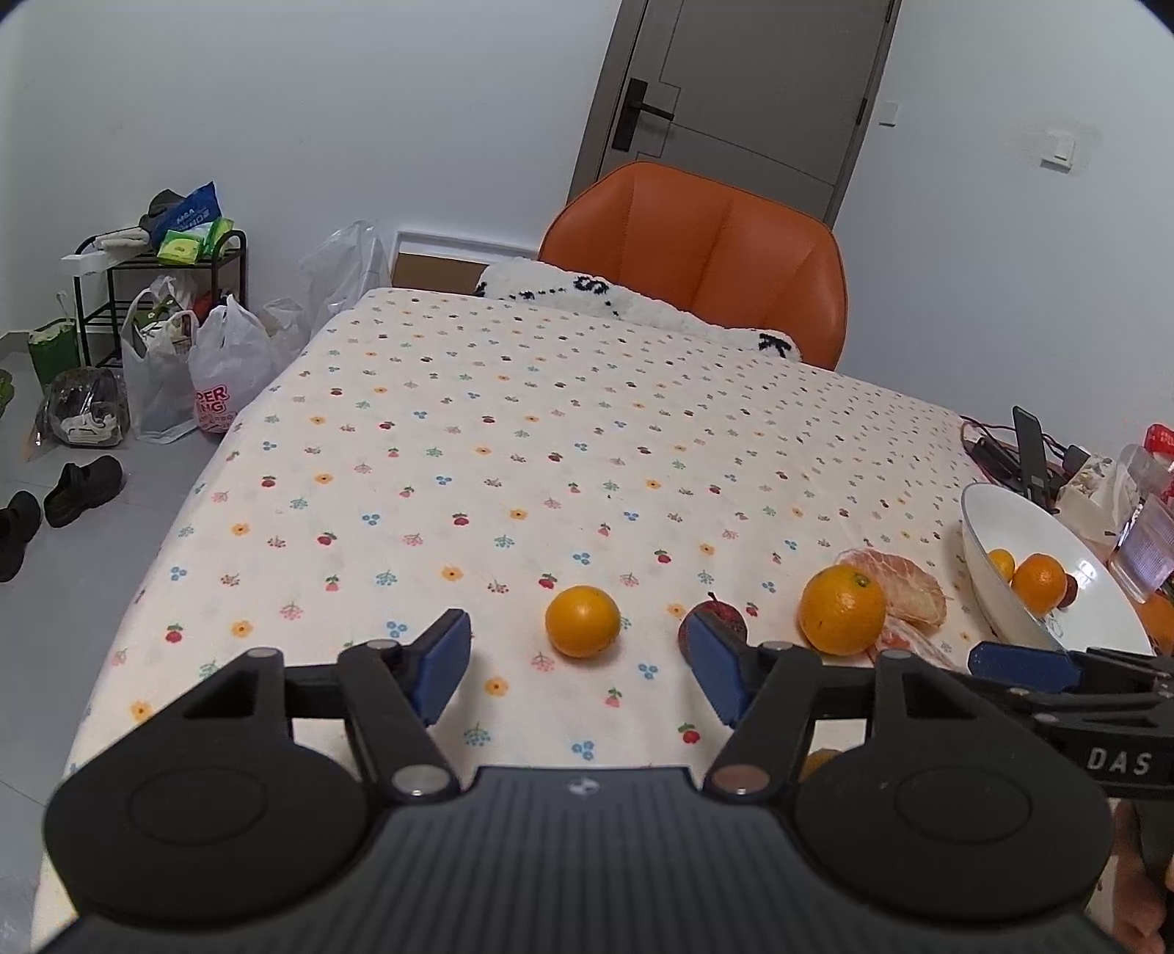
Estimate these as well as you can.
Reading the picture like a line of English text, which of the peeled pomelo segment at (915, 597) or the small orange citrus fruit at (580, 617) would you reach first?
the small orange citrus fruit

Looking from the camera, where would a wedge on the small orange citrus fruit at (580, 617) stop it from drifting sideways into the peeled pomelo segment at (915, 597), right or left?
right

